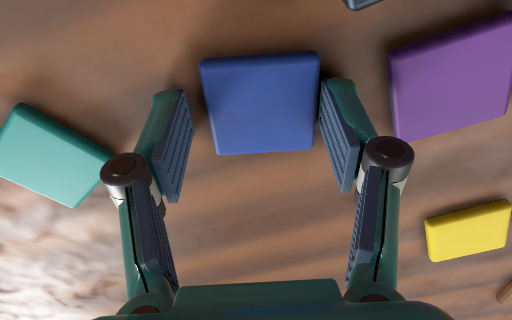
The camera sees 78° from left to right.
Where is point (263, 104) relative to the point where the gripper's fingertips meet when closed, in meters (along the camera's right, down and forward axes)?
(0.004, -0.008, -0.001)

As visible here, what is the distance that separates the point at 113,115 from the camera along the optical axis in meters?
0.146

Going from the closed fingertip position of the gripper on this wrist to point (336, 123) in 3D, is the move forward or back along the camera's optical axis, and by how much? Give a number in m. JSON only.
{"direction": "back", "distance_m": 0.020}

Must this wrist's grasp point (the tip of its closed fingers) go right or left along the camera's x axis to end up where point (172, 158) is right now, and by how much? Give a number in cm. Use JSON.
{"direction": "left", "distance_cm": 3.0}

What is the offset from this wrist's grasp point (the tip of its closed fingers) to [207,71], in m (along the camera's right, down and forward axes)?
(-0.018, -0.019, -0.011)

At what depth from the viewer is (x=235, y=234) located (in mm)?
209

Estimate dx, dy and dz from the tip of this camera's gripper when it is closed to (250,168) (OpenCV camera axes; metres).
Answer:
(-0.003, 0.020, 0.035)

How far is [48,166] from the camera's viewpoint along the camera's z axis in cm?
15.5

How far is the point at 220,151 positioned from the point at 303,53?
0.058 metres

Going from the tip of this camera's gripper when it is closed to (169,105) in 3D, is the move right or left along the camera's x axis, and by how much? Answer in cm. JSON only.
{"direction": "left", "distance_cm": 3.4}

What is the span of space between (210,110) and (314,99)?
4.4 centimetres

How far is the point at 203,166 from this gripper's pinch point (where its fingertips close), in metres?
0.047

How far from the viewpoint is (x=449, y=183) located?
0.182 meters

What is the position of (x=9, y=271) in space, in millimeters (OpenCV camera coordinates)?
(-179, 81, 232)

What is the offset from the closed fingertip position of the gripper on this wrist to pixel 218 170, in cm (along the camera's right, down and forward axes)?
(-2.0, 2.2, 3.5)

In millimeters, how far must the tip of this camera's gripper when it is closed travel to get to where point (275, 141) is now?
17

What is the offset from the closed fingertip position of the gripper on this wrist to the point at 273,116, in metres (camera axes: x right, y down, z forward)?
(0.008, -0.003, 0.003)

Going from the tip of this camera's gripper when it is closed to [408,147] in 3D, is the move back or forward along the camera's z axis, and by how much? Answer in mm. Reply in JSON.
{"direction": "back", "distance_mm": 36}

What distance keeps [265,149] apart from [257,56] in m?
0.045

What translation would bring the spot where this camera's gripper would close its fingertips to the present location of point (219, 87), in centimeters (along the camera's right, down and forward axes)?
(-1.4, -1.3, -0.7)
